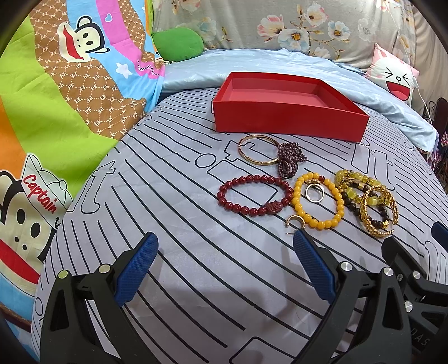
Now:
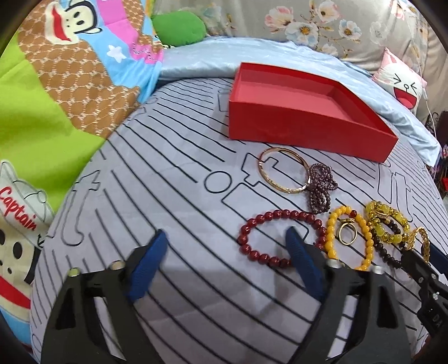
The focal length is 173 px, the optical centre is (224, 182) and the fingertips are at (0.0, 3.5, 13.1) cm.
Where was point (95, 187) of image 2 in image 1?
[111, 171]
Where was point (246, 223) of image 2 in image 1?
[224, 184]
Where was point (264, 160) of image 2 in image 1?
[243, 144]
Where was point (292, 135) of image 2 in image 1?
[268, 124]
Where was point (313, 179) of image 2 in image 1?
[282, 154]
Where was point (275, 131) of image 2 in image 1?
[254, 122]
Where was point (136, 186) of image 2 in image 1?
[144, 168]
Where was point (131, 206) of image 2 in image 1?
[140, 181]
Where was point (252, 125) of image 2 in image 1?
[233, 119]
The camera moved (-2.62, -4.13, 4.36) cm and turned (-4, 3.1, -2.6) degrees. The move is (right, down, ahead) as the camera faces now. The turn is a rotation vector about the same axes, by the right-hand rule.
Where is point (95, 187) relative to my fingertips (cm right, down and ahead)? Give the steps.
Match in image 1: (111, 171)
Lens distortion: too large to triangulate
Estimated depth ≈ 15.2 cm
Right of the camera ≈ -14.2 cm
Down from the camera ≈ 0.6 cm
Offset = (right, down, depth) − fingertips = (-14.2, 0.6, 15.2) − (0.0, 3.5, 13.1) = (-14.2, -2.9, 2.1) cm
Is that point where the fingertips would close? no
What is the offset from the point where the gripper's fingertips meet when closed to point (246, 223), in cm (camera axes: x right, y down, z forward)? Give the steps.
Match in image 1: (224, 184)
Lens distortion: small
Without the rotation = (224, 184) rotated by (4, -3.1, 2.6) degrees = (215, 172)
Parallax in y = 172 − 223 = -51 px
Pixels from centre = 172 − 182 = -10 px
Depth = (focal length × move down − pixels from centre × move ahead) ÷ parallax = (173 × (-4.13) − (-10) × 4.36) ÷ (-51) = (-714.49 − (-43.6)) ÷ (-51) = -670.89 ÷ (-51) = 13.2 cm
Right of the camera = (x − centre x) × depth ÷ focal length = (246 − 224) × 13.2 ÷ 173 = 1.7 cm
Down from the camera = (y − centre y) × depth ÷ focal length = (223 − 182) × 13.2 ÷ 173 = 3.1 cm
Offset = (right, down, depth) − fingertips = (1.7, 3.1, 13.2) − (0.0, 3.5, 13.1) = (1.7, -0.4, 0.1) cm
Is that point where the fingertips would close? yes
